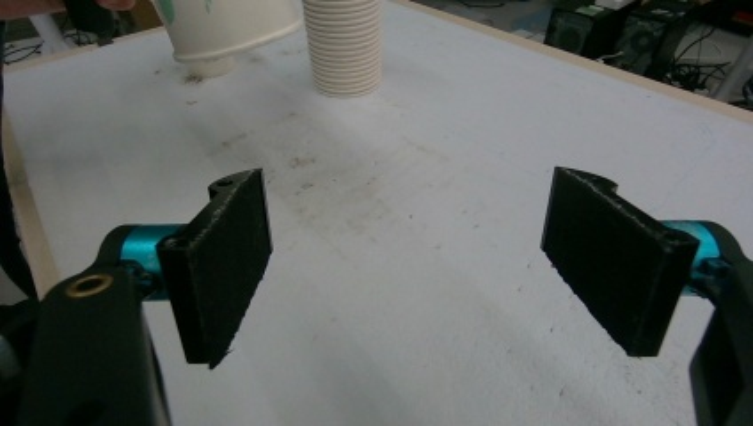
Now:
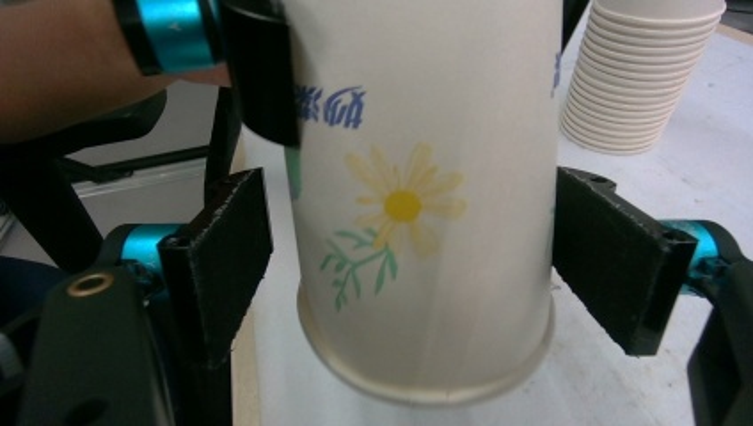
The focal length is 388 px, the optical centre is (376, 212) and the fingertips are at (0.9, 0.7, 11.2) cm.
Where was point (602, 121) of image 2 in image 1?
[332, 73]
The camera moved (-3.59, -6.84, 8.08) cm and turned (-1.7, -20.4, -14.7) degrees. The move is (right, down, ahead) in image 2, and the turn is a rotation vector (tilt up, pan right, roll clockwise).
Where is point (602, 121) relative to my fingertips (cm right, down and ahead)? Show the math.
Match in image 1: (332, 73)
Lens distortion: small
Without the rotation = (332, 73) rotated by (1.7, 20.4, 14.7) degrees = (512, 65)
Parallax in x = 512 - 602 = -90 px
Pixels from centre = 512 - 376 = 136 px
Depth = (focal length * move right - pixels from centre * move ahead) / parallax = (388 * (-3.59) - 136 * 8.08) / (-90) = (-1392.92 - 1098.88) / (-90) = -2491.8 / (-90) = 27.7 cm
Right of the camera ≈ 16.4 cm
Down from the camera ≈ -6.6 cm
From the fingertips = (right, down, depth) - fingertips = (16.4, -6.6, 27.7) - (0.9, 0.7, 11.2) = (15.5, -7.3, 16.5) cm
Is that point where the fingertips would close? no
